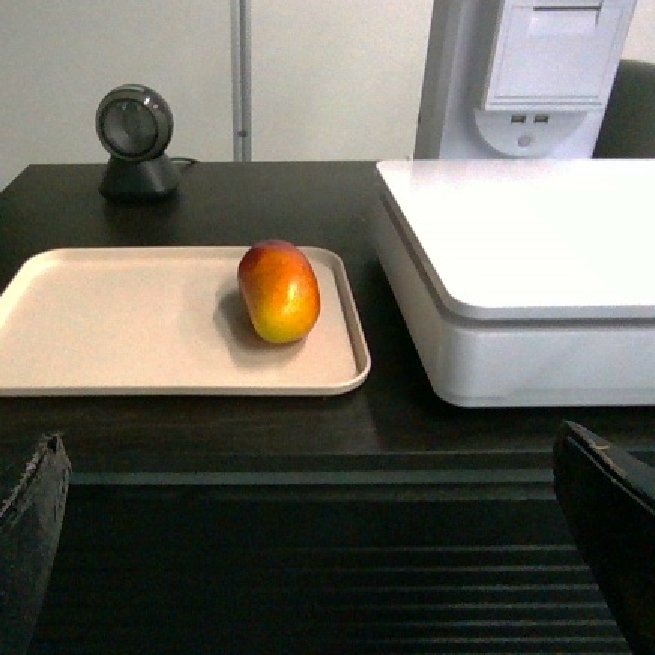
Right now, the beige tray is 41.4 cm from the gripper tips.
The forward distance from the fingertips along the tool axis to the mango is 32.9 cm.
